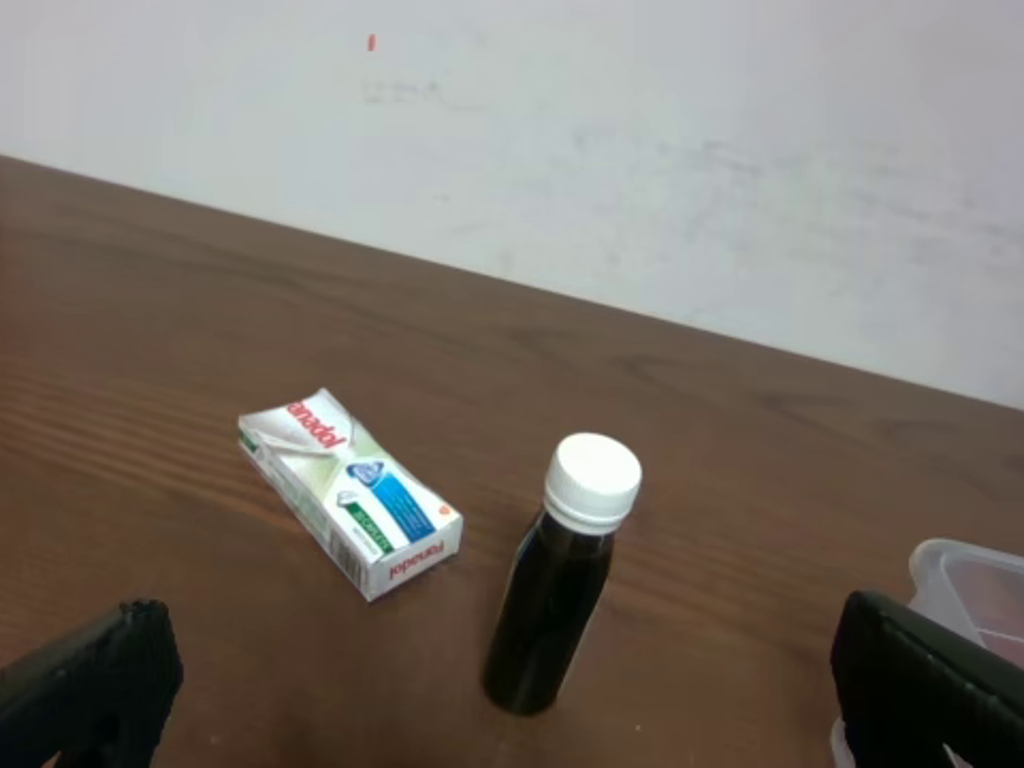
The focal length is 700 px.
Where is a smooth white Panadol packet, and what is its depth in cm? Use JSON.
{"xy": [382, 523], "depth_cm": 29.5}
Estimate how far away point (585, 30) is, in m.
0.51
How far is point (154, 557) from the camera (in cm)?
29.6
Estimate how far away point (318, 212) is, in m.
0.61
